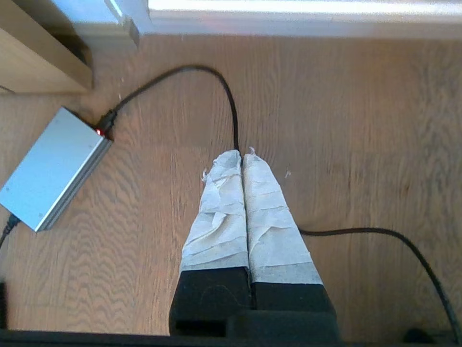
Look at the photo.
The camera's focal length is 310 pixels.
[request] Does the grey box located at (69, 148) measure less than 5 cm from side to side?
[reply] no
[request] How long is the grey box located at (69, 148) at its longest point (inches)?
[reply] close to 8.4 in
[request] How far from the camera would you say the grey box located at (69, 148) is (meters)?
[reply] Estimated at 0.574 m.
